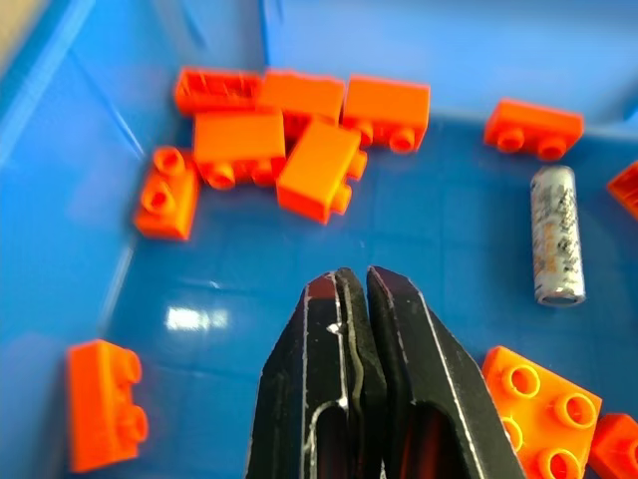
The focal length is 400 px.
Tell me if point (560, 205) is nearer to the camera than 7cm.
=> No.
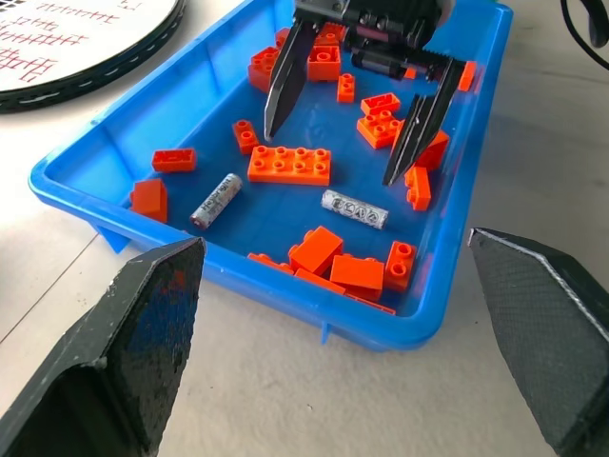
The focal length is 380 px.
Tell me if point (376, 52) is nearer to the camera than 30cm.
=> Yes.
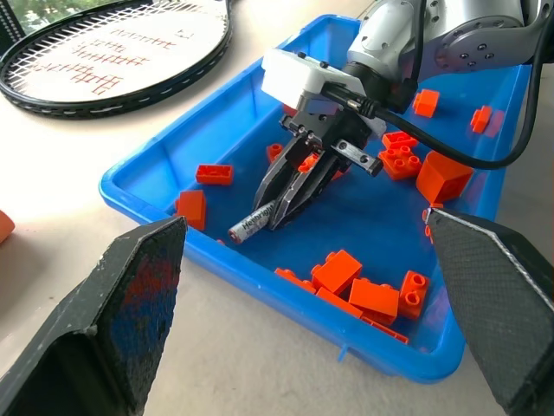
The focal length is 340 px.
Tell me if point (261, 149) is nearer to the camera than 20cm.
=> No.
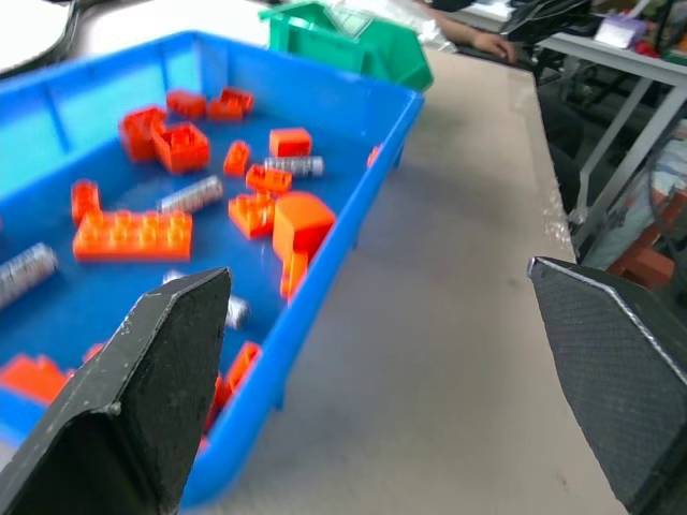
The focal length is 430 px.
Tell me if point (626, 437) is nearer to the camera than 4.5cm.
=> No.
